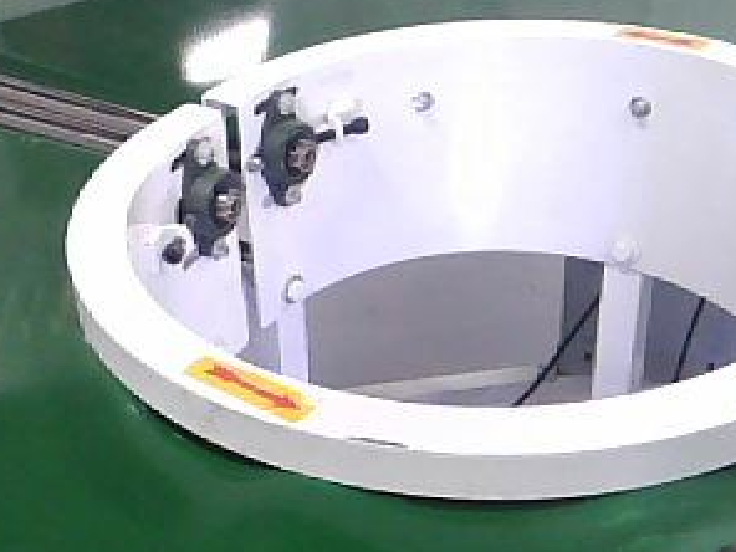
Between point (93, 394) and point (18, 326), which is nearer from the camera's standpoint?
point (93, 394)

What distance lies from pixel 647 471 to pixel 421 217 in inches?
22.80

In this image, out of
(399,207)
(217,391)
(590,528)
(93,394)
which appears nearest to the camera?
(590,528)

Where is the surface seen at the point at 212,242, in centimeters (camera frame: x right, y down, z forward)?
(-12.7, -2.7, 99.6)

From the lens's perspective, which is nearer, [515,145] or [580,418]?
[580,418]

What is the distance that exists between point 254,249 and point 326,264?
10.5cm

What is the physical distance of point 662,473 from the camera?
0.644 m

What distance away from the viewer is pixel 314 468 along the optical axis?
2.149 ft

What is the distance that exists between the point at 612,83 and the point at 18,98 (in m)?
0.548

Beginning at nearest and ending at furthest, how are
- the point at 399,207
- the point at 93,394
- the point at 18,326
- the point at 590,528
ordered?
the point at 590,528, the point at 93,394, the point at 18,326, the point at 399,207

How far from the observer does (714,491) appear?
645mm

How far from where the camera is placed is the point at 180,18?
133.3cm

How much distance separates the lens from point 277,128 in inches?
41.69

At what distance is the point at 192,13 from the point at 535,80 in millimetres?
416

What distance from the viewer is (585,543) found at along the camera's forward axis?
0.616 m

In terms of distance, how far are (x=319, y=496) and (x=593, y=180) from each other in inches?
23.57

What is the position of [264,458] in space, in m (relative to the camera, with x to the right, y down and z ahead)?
(-0.057, 0.101, 0.669)

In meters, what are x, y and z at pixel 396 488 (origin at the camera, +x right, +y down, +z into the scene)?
(0.015, 0.112, 0.644)

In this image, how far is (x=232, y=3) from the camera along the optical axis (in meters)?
1.367

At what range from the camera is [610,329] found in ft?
3.890

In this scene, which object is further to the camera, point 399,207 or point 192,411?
point 399,207

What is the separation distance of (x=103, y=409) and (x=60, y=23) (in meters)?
0.719

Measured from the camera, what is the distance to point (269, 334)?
1154 mm
